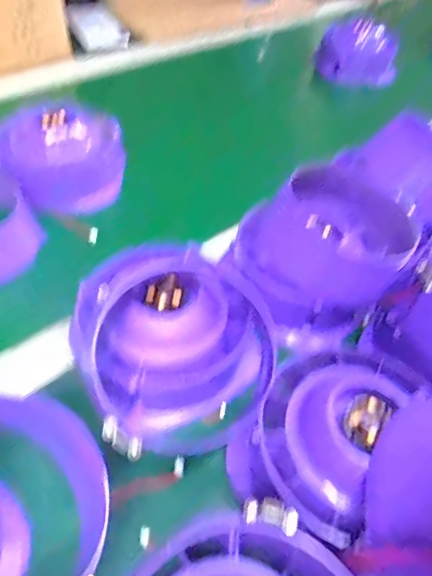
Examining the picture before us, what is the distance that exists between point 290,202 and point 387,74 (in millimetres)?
569

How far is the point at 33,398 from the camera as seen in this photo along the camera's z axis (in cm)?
25.5

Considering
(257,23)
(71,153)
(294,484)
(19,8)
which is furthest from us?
(257,23)

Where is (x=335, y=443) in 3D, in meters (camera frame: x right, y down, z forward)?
(0.070, 0.091, 0.256)

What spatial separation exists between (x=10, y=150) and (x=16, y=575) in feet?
1.278

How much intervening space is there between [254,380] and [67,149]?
317 millimetres

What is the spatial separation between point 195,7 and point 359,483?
103.8 cm

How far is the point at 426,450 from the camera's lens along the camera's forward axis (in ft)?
0.739

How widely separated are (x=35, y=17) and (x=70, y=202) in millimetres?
336

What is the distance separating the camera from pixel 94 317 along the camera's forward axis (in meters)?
0.299

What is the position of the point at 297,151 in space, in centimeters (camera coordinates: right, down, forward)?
(21.3, -35.7, 113.6)

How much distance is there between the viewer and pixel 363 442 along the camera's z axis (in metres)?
0.254

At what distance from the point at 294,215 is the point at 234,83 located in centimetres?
89.5

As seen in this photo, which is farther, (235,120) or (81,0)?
(235,120)

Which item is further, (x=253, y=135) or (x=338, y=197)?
(x=253, y=135)

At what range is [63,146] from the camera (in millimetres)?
464

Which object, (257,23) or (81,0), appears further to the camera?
(257,23)

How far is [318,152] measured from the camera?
1.089 meters

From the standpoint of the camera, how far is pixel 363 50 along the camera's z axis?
74.4 cm

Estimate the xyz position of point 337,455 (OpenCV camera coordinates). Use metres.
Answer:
(0.070, 0.097, 0.253)

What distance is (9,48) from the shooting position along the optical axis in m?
0.605

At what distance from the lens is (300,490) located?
0.256 m

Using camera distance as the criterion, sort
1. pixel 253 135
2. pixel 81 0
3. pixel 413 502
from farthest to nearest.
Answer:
pixel 253 135 → pixel 81 0 → pixel 413 502
